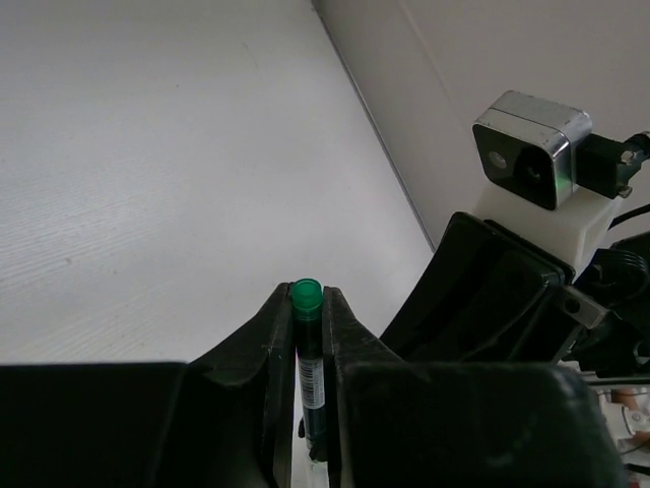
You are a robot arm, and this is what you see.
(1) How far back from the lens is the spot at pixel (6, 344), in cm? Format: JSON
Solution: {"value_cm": 31.1}
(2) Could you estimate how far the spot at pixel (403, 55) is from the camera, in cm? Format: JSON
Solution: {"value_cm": 83.2}
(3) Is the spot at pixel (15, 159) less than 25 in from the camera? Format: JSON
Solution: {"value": true}
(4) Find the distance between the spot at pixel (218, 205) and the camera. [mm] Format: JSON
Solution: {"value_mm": 497}
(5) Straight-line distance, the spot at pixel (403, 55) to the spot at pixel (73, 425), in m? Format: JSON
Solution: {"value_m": 0.924}
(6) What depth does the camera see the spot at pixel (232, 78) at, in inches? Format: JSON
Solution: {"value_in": 22.8}
